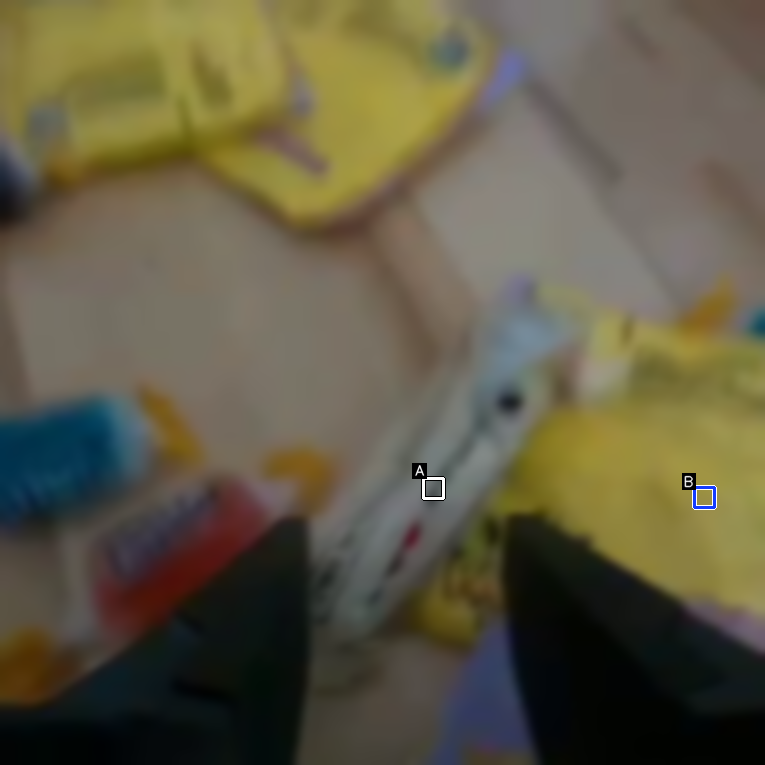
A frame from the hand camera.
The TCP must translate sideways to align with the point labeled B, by 0.054 meters to the right.
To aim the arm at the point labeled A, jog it 0.008 meters to the right and 0.003 meters up.
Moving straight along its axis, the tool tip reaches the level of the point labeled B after 0.016 meters.
